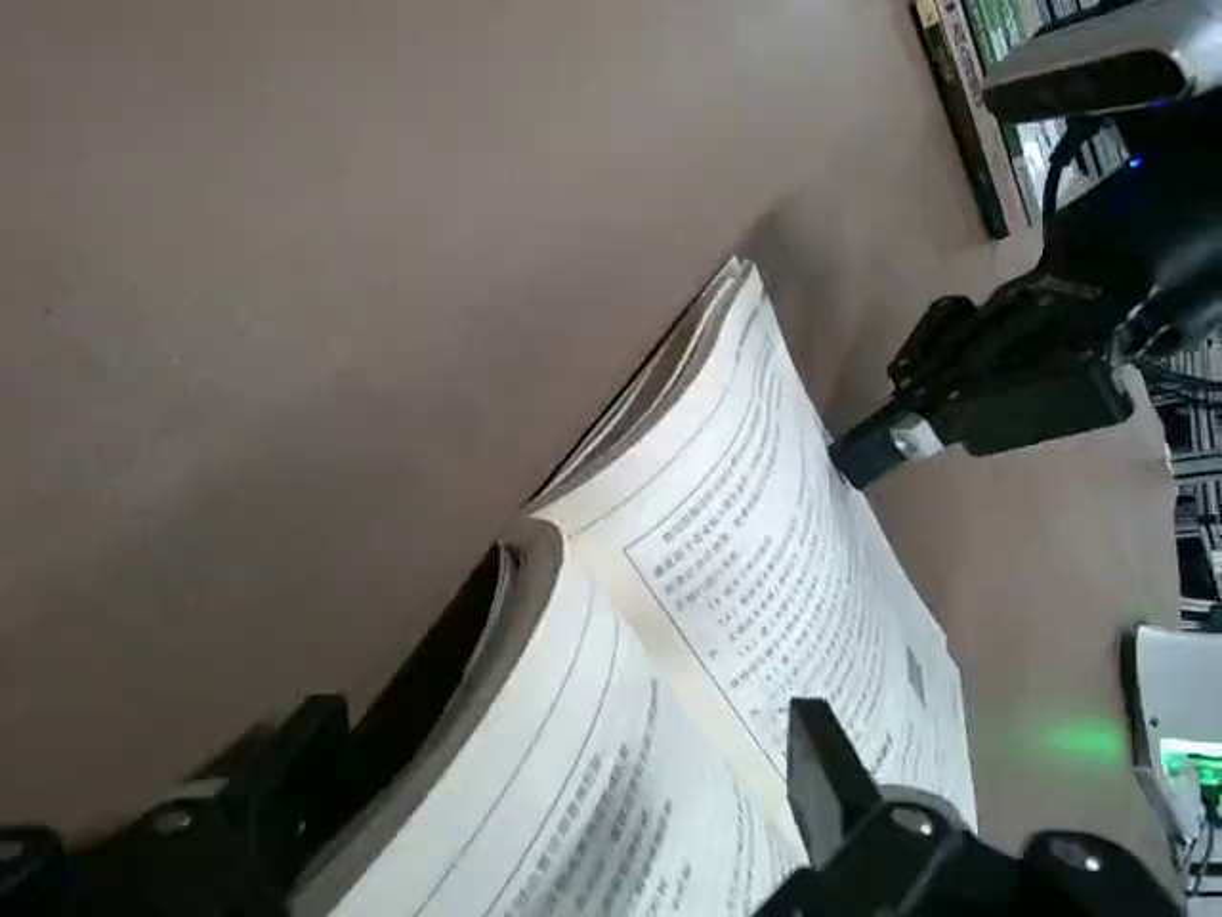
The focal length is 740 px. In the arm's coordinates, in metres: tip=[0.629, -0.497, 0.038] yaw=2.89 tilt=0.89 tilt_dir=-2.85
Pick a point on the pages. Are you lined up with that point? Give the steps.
Pages: pixel (632, 767)
Where the gripper would land if it went straight down: (575, 709)
Offset right in the picture ≈ 0.020 m
Offset up in the picture ≈ -0.012 m
Picture right, in the arm's axes = (cos(yaw), sin(yaw)) = (cos(2.89), sin(2.89)) = (-0.969, 0.249)
Picture up, in the arm's axes = (-sin(yaw), cos(yaw)) = (-0.249, -0.969)
Move = offset right × picture right + offset up × picture up = 0.020 × (-0.969, 0.249) + (-0.012) × (-0.249, -0.969) = (-0.016, 0.017) m
Target = tip + move = (0.629, -0.497) + (-0.016, 0.017) = (0.613, -0.480) m
Distance to move = √((-0.016)² + 0.017²) = 0.023 m
Lined up (within 0.02 m)? 0.023 ≥ 0.02, so no
